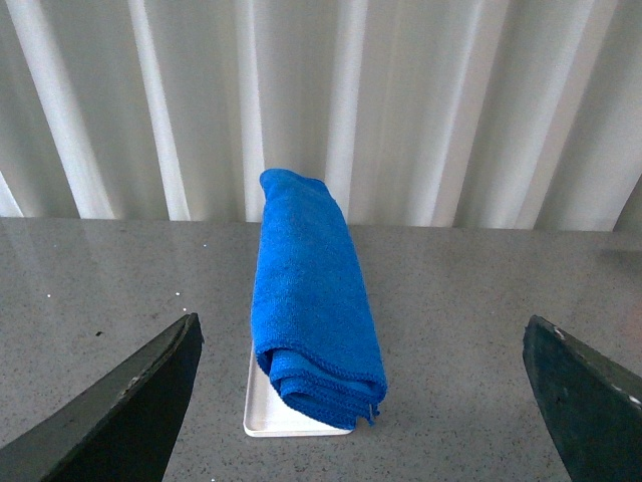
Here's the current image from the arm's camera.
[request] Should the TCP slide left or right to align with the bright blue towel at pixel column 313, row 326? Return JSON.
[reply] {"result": "left"}
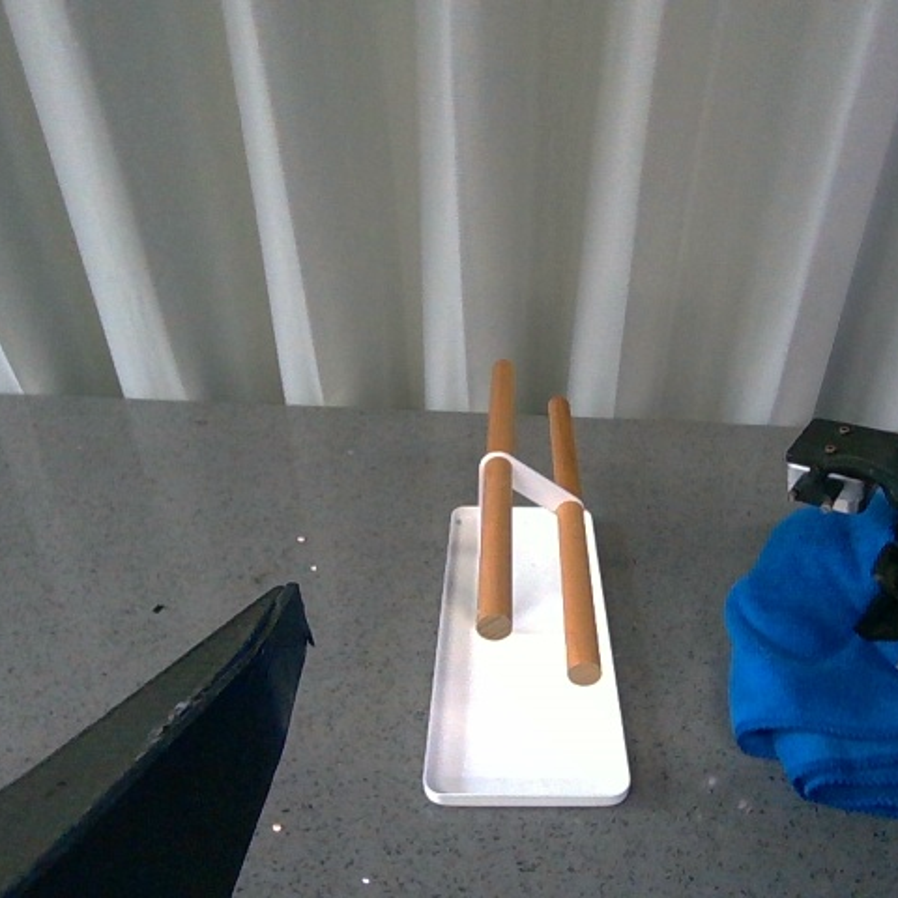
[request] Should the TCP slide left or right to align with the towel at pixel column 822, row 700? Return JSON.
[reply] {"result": "right"}
